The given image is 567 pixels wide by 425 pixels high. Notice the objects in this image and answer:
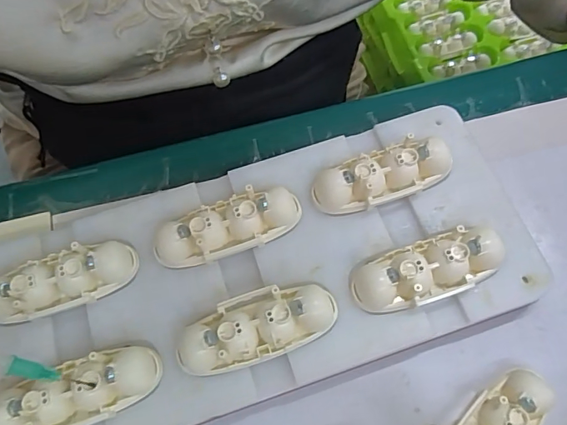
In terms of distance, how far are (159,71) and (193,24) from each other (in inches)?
1.92

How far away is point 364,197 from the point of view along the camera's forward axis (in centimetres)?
20.4

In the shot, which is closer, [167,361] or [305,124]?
[167,361]

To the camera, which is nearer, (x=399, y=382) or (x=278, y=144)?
(x=399, y=382)

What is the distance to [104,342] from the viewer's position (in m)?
0.193

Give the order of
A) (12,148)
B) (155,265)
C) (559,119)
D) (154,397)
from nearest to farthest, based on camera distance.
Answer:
(154,397) → (155,265) → (559,119) → (12,148)

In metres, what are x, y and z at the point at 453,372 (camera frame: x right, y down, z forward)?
(0.072, 0.068, 0.202)

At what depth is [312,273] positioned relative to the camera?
201 millimetres

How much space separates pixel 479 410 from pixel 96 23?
0.799 feet

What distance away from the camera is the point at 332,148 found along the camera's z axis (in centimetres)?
22.2

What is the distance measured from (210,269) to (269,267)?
2.6 cm

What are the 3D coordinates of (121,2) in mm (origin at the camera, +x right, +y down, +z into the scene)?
(-78, -102, 229)

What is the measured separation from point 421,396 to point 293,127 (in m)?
0.145

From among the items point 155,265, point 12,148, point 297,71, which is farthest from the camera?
point 12,148

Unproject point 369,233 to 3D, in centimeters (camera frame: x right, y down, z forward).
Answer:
(3.8, 0.9, 20.6)

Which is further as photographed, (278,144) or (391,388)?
(278,144)

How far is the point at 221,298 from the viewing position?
0.199 metres

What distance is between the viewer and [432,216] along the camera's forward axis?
0.209 m

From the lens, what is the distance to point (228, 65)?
0.284 m

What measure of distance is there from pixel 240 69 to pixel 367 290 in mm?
163

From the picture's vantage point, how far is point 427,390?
0.652 ft

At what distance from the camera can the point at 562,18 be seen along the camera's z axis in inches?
11.76

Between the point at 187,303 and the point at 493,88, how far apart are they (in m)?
0.196
